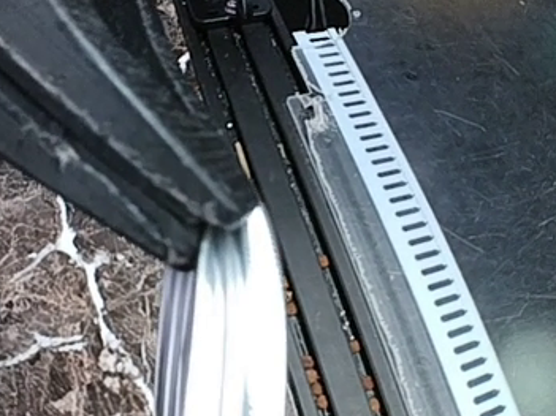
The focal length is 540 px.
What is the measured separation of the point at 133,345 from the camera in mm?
299

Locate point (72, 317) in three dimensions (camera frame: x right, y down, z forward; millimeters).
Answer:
(-122, 66, 303)

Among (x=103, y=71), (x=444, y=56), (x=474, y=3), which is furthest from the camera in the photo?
(x=474, y=3)

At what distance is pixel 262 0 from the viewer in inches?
17.90

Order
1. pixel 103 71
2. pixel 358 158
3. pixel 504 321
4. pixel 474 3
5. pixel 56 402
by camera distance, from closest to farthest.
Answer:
pixel 103 71 < pixel 56 402 < pixel 504 321 < pixel 358 158 < pixel 474 3

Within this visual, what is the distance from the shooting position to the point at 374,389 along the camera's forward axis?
11.90 inches

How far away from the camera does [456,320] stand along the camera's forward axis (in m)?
0.323

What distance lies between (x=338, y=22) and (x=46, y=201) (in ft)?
0.936

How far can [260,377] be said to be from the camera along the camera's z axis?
0.208 ft

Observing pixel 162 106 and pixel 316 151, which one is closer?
pixel 162 106

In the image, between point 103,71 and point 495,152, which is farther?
point 495,152

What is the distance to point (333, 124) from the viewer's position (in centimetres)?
39.3

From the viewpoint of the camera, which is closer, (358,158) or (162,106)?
(162,106)

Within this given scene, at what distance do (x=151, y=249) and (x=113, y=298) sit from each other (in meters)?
0.261

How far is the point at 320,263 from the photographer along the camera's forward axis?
1.114 feet

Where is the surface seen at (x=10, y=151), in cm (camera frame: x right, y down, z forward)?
(-3.3, -0.7, 6.2)

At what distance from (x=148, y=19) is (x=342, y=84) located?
34.2 centimetres

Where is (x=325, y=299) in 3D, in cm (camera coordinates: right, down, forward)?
(2.9, 5.5, 32.5)

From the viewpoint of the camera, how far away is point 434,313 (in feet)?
1.064

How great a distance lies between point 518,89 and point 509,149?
0.074 metres

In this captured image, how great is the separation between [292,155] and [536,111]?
221 mm

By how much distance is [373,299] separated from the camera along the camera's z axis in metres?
0.323

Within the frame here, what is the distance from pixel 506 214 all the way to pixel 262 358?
34.5 cm
